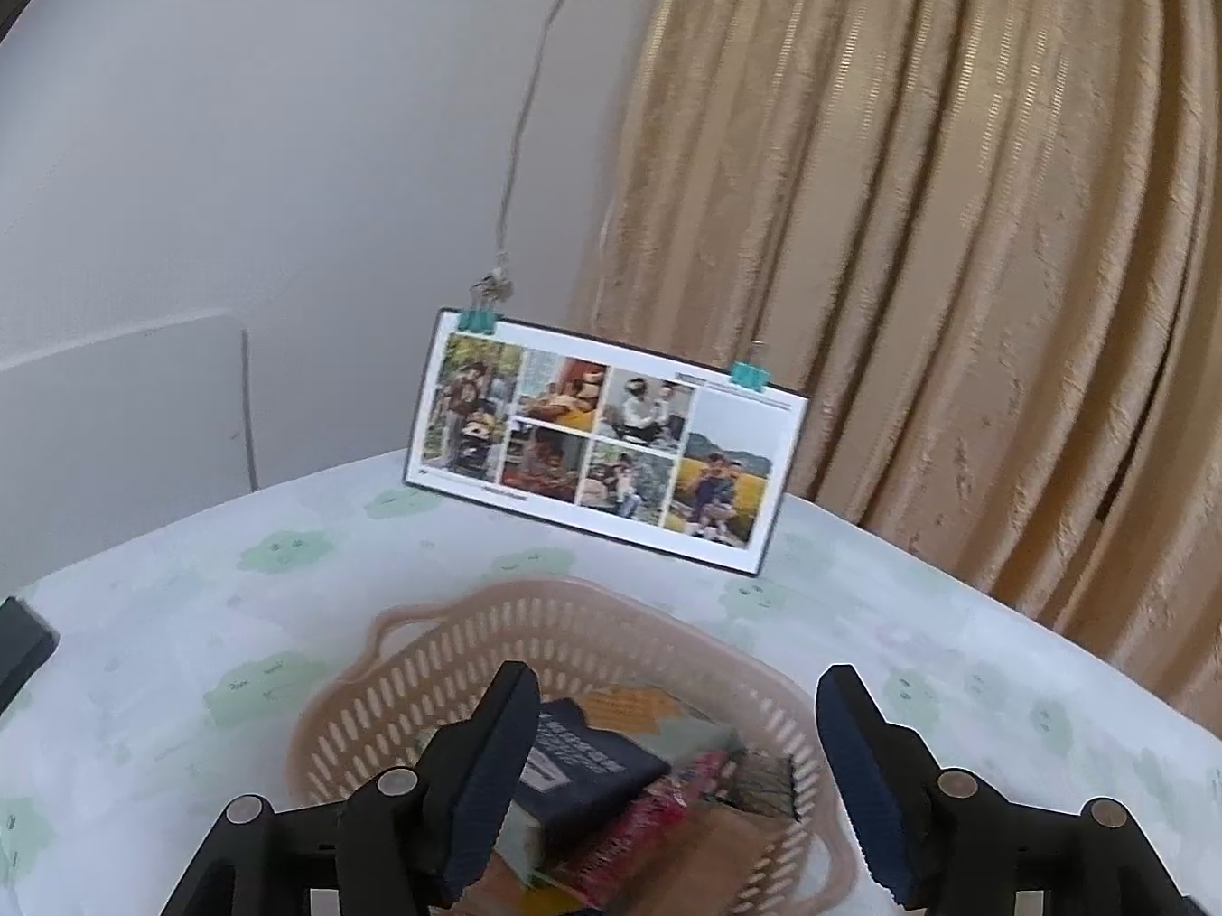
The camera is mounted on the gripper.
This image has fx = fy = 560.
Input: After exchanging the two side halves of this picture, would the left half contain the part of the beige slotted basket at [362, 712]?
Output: no
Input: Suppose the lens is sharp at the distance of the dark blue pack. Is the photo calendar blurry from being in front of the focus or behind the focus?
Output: behind the focus
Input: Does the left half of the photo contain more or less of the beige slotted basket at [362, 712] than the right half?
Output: more
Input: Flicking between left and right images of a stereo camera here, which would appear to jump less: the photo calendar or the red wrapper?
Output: the photo calendar
